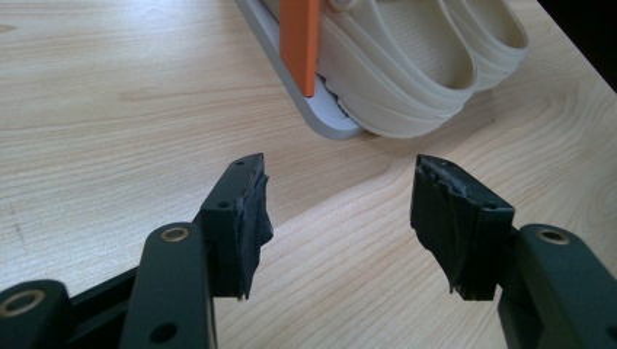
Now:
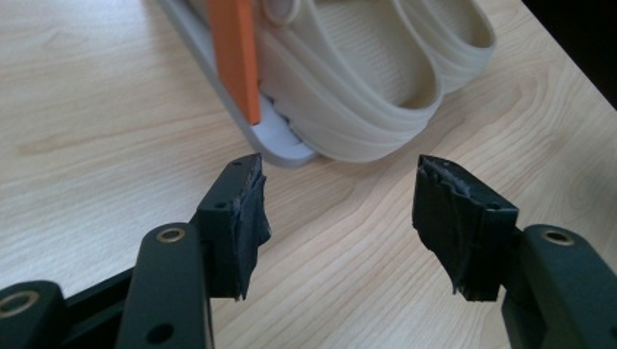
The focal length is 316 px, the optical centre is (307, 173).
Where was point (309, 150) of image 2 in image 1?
[354, 124]
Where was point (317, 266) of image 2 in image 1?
[356, 225]
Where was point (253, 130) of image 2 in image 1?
[307, 101]
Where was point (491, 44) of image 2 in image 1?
[524, 46]
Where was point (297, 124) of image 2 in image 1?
[345, 100]
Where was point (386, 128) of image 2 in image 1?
[427, 104]
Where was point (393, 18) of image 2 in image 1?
[437, 14]
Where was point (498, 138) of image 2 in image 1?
[526, 141]
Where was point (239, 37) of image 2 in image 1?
[306, 17]
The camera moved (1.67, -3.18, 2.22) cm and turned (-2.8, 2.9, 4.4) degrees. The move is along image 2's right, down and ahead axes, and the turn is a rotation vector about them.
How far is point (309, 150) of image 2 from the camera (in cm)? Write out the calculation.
In image 1: (354, 124)
Lens distortion: small
Without the rotation = (354, 124) rotated by (2.8, -2.9, -4.4) degrees = (334, 106)
Parallax in y = 106 − 150 = -44 px
Pixels from centre = 106 − 173 = -67 px
Depth = (focal length × move down − pixels from centre × move ahead) ÷ parallax = (316 × (-3.18) − (-67) × 2.22) ÷ (-44) = (-1004.88 − (-148.74)) ÷ (-44) = -856.14 ÷ (-44) = 19.5 cm
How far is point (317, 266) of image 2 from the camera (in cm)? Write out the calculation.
In image 1: (356, 225)
Lens distortion: small
Without the rotation = (356, 225) rotated by (2.8, -2.9, -4.4) degrees = (343, 206)
Parallax in y = 206 − 266 = -60 px
Pixels from centre = 206 − 173 = 33 px
Depth = (focal length × move down − pixels from centre × move ahead) ÷ parallax = (316 × (-3.18) − 33 × 2.22) ÷ (-60) = (-1004.88 − 73.26) ÷ (-60) = -1078.14 ÷ (-60) = 18.0 cm
